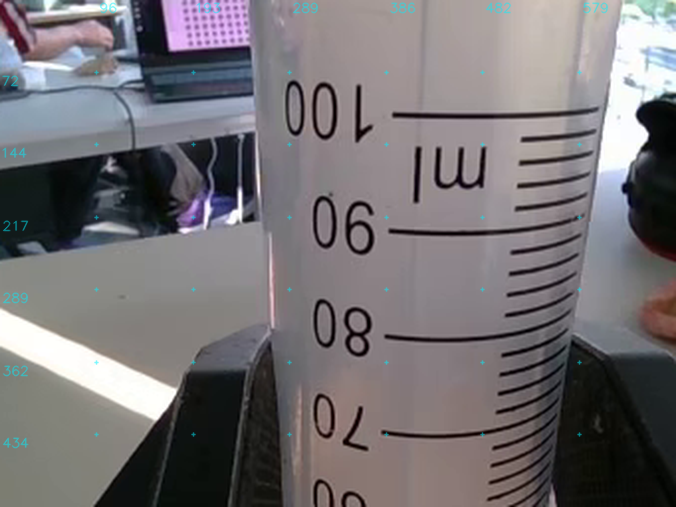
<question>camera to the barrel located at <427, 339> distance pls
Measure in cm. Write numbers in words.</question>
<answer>Seven centimetres.</answer>
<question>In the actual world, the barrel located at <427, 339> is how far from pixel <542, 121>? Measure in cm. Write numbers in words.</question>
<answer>Two centimetres.</answer>
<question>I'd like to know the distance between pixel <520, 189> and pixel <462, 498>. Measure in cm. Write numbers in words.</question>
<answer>Three centimetres.</answer>
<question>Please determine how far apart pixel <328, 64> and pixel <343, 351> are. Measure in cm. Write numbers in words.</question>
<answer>Three centimetres.</answer>
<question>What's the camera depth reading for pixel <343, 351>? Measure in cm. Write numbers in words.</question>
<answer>Eight centimetres.</answer>
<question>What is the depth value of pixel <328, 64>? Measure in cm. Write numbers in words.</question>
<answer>Seven centimetres.</answer>
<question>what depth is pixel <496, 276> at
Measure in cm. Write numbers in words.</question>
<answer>Seven centimetres.</answer>
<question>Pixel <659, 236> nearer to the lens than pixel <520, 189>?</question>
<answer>No.</answer>
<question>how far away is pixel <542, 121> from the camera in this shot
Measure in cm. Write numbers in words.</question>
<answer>Seven centimetres.</answer>
